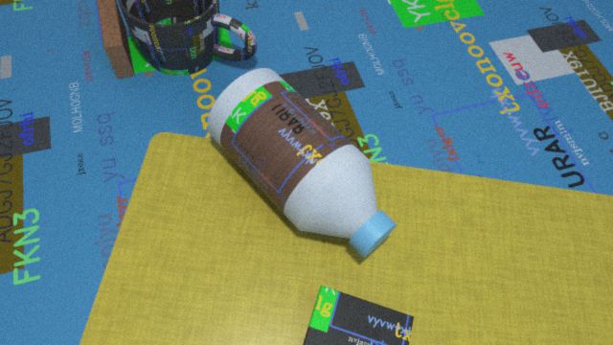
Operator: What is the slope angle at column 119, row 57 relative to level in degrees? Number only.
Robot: 90
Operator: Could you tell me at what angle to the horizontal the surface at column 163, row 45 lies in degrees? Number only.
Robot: 87
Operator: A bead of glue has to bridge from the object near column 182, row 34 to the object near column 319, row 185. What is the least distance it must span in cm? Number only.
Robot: 4
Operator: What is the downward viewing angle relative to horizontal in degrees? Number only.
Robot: 61
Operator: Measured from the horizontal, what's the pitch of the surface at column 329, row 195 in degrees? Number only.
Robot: 45
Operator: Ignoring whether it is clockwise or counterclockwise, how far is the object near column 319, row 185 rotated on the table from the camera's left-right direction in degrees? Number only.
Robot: 48
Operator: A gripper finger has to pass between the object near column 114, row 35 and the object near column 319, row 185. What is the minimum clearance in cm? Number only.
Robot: 10
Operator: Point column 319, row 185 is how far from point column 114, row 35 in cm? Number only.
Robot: 21
